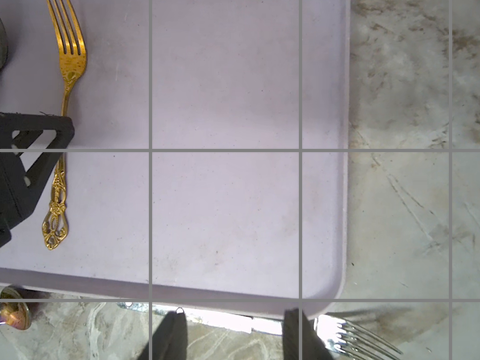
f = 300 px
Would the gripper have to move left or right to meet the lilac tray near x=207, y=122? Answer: left
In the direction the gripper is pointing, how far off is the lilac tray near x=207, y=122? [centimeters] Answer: 16.2 centimeters
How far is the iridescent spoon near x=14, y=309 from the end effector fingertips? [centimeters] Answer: 27.3 centimeters
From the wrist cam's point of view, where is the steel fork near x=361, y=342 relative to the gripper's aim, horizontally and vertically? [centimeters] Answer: right: 9.1 centimeters; down: 12.6 centimeters
